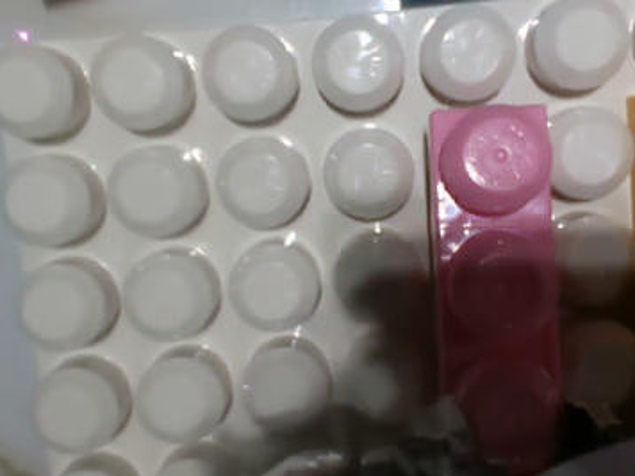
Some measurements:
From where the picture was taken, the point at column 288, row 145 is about 23.9 centimetres away.
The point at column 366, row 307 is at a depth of 24.4 centimetres.
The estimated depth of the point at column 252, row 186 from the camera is 23.6 centimetres.
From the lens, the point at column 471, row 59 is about 22.7 centimetres away.
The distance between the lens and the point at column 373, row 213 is 23.8 centimetres.
